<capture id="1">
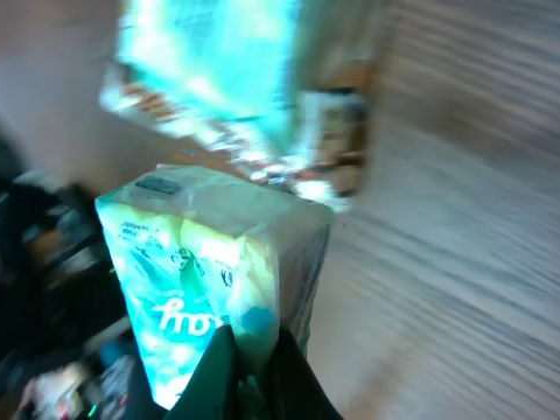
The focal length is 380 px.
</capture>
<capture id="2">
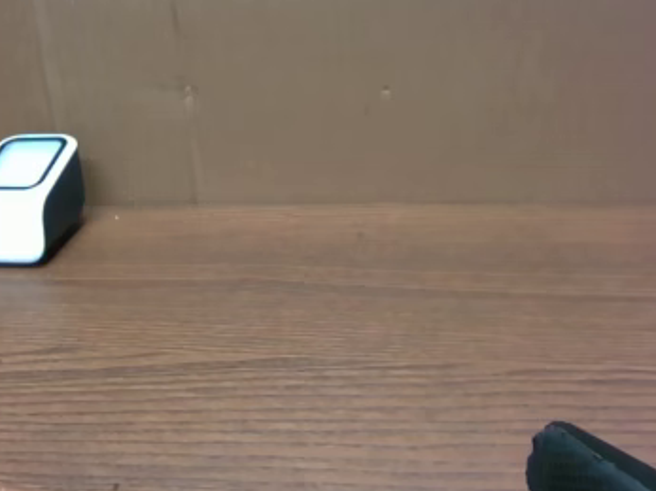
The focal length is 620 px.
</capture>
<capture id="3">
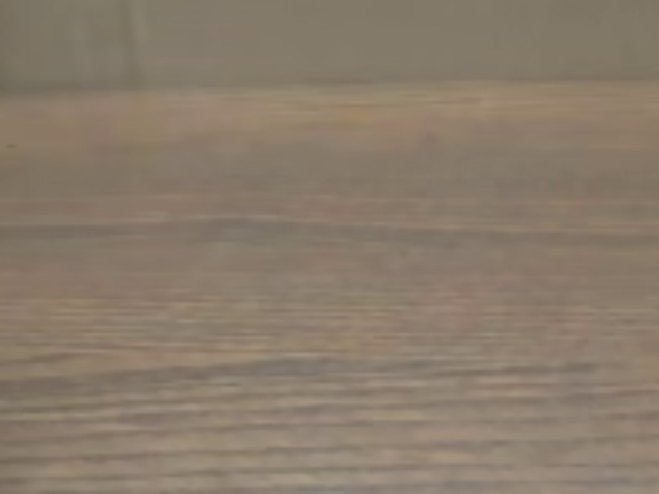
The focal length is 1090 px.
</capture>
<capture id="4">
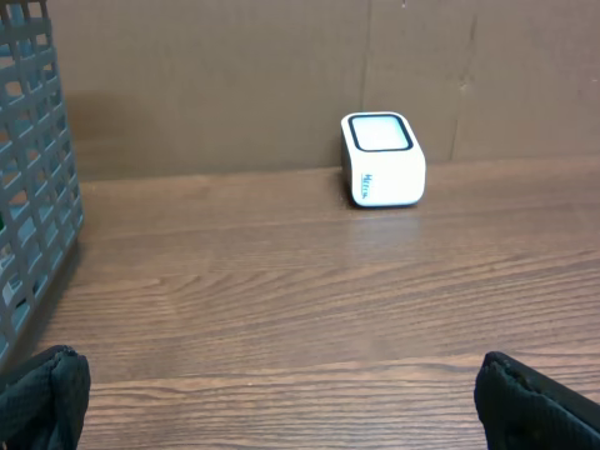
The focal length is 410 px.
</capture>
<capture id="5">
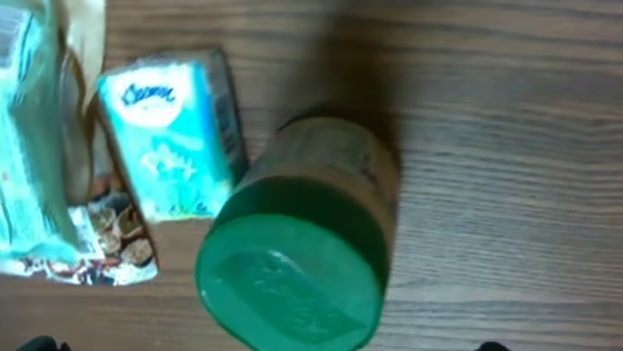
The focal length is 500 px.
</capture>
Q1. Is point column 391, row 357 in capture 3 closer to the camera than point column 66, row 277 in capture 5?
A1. no

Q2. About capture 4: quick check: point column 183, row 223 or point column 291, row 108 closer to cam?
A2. point column 183, row 223

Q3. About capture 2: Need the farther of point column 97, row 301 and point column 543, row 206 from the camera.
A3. point column 543, row 206

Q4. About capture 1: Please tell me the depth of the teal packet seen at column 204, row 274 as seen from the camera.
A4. 0.085 meters

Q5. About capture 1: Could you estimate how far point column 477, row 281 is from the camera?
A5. 0.164 meters

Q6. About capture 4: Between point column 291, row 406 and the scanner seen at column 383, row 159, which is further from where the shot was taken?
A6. the scanner seen at column 383, row 159

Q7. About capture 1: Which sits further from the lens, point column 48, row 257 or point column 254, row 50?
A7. point column 48, row 257

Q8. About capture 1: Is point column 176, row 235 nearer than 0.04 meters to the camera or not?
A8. no

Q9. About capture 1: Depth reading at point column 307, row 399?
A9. 0.061 meters

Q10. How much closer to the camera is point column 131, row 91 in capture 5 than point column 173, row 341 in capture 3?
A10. 0.220 meters

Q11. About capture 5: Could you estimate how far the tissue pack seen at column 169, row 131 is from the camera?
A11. 0.215 meters

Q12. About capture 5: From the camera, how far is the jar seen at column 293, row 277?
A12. 0.163 meters

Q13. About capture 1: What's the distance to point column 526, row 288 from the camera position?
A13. 0.152 meters

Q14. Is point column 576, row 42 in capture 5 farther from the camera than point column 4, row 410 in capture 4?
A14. yes

